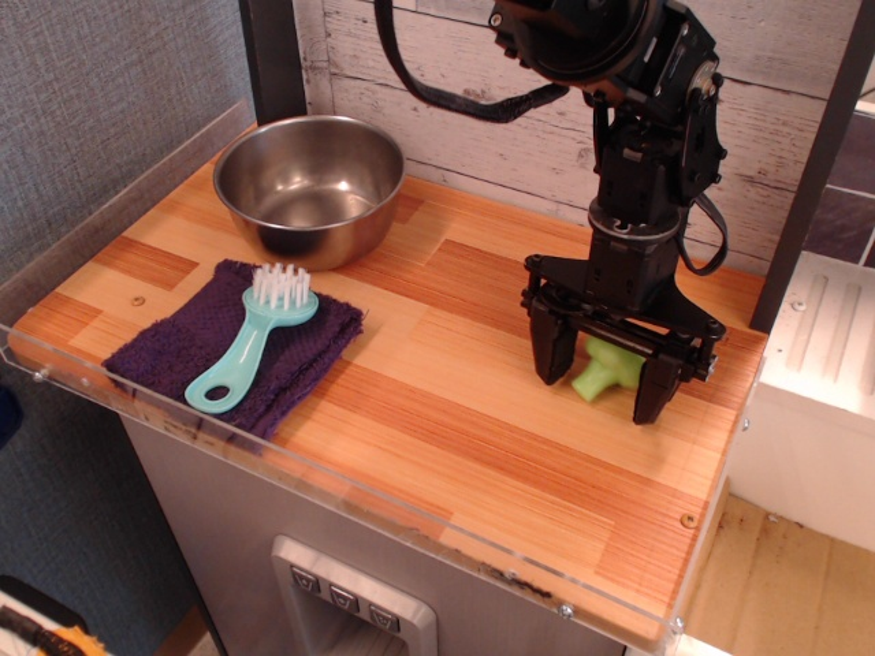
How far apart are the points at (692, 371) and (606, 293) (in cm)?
5.5
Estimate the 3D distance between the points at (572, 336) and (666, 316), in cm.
6.9
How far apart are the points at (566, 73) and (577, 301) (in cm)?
17.6
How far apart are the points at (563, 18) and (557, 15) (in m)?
0.003
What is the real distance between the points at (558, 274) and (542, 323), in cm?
2.7
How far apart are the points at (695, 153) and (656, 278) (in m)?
0.07
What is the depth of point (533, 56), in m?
0.27
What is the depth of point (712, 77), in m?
0.33
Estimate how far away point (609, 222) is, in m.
0.37
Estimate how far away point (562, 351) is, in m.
0.44
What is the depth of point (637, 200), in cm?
35.5
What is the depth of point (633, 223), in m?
0.36
